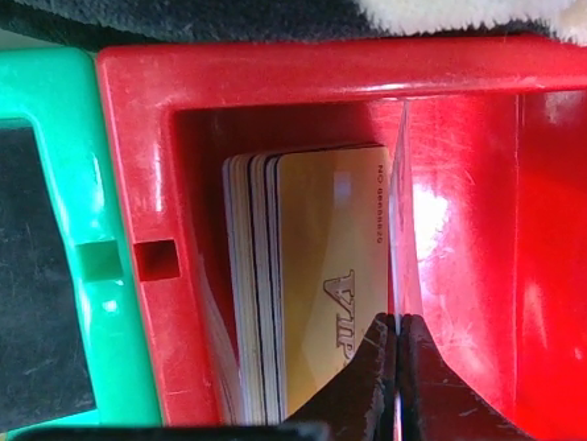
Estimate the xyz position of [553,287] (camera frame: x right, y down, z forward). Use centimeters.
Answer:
(7.6, 1.9, 15.5)

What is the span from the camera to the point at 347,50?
95 millimetres

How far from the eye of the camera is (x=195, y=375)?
113 mm

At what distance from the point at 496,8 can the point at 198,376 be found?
8.4 cm

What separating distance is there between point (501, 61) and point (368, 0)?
0.030m

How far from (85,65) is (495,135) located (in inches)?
4.68

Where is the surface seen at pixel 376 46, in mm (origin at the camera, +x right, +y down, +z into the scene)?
(14, -29, 94)

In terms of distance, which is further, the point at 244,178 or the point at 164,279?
the point at 244,178

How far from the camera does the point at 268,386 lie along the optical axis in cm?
14.5

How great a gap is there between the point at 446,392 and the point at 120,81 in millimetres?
71

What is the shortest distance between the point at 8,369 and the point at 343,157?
11.2 centimetres

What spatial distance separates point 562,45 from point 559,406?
114mm

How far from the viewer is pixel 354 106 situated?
0.531ft

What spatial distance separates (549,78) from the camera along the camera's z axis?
9.6cm

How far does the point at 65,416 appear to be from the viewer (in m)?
0.182

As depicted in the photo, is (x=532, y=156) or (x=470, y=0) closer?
(x=470, y=0)

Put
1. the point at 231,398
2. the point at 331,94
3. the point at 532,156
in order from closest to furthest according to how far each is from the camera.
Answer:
the point at 331,94
the point at 231,398
the point at 532,156

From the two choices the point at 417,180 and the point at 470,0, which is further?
the point at 417,180

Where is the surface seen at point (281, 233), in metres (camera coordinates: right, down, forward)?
(-0.002, 0.003, 0.143)

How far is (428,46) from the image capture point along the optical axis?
9.4cm

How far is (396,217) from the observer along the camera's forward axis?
16.4 cm

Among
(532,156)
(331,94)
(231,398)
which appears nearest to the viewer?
(331,94)

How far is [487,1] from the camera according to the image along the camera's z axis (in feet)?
0.230
